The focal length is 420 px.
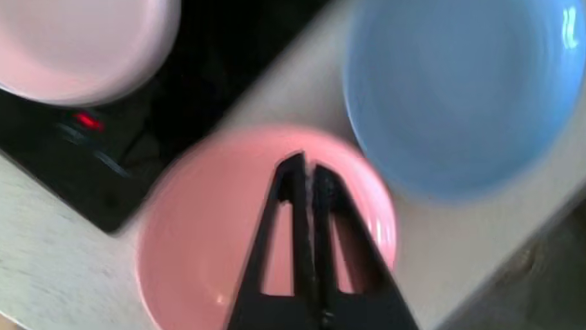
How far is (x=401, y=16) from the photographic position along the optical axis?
330mm

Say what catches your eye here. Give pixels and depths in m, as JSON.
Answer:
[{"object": "salmon-pink plate", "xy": [199, 254], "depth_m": 0.316}]

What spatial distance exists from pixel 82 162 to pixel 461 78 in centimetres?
30.7

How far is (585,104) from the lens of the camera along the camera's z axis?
0.396 meters

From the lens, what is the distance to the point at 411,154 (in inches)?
13.62

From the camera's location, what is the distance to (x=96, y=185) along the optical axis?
306 millimetres

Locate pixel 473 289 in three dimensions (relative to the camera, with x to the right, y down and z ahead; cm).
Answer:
(18.0, 12.5, 42.1)

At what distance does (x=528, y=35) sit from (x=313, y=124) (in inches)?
7.64

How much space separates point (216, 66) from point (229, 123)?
0.140ft

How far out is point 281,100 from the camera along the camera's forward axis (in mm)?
322

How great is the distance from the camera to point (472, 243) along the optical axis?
1.343 feet

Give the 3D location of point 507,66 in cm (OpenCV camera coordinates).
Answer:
(17.8, -8.2, 36.2)

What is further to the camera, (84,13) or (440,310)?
(440,310)

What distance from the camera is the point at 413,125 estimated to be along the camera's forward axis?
345 mm

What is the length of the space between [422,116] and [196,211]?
0.197 m

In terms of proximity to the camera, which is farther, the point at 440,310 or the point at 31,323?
the point at 440,310

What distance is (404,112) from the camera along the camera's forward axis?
341mm
